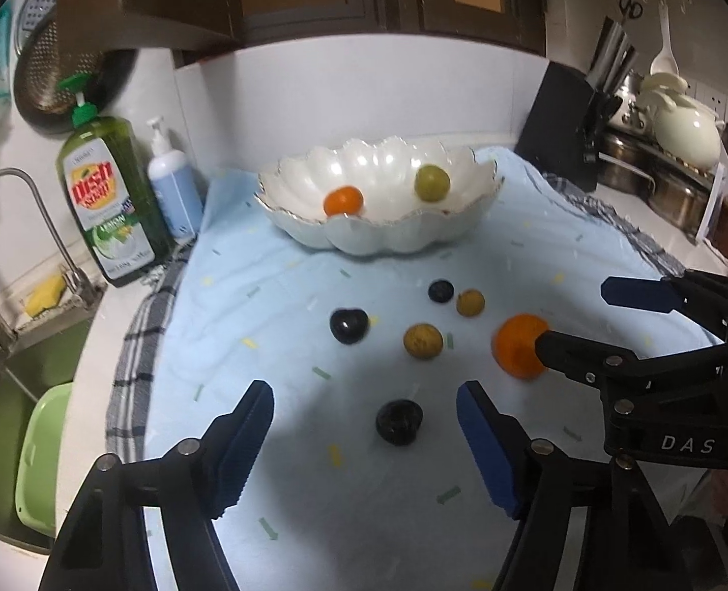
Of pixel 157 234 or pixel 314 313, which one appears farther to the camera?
pixel 157 234

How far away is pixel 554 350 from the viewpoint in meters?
0.12

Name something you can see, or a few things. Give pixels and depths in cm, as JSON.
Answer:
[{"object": "scalloped white bowl", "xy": [399, 234], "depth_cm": 26.2}, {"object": "dark plum", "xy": [399, 421], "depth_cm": 16.6}, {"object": "light blue cloth", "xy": [277, 272], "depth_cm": 30.6}, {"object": "orange", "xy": [517, 347], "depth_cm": 18.6}]

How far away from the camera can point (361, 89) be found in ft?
1.35

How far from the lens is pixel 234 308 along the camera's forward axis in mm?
272

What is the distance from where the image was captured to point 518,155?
0.53m

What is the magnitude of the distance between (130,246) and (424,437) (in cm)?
39.3

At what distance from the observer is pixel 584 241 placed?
317 millimetres

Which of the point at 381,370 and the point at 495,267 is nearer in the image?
the point at 381,370

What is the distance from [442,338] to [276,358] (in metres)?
0.13

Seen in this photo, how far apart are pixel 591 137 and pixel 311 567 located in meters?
0.65

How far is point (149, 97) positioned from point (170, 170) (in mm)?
135

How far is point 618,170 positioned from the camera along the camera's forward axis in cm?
44.7

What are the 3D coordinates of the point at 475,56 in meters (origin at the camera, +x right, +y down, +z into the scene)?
(0.201, -0.436, 0.416)

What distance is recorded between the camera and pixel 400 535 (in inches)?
5.03

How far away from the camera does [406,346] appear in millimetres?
216

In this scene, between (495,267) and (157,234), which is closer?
(495,267)

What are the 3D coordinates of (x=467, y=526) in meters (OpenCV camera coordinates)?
(0.056, 0.123, 0.127)
